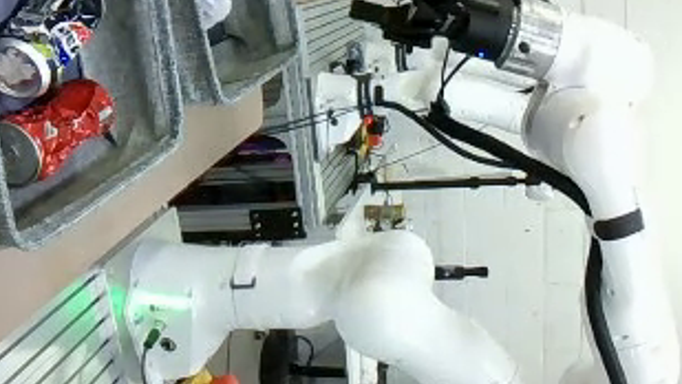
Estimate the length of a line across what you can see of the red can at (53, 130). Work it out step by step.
True size ≈ 4.4 cm
Edges: (39, 104), (68, 156)
Apparent size = √((68 - 39)² + (156 - 104)²) = 60 px
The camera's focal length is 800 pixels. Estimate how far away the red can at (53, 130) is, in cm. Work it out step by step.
Depth = focal length × true size / apparent size = 800 × 4.4 / 60 = 58.7 cm
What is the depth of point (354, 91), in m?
2.172
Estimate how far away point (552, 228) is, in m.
3.896
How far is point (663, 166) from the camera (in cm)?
365.7
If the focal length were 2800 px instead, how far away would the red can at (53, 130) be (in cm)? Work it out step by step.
Depth = focal length × true size / apparent size = 2800 × 4.4 / 60 = 205.3 cm
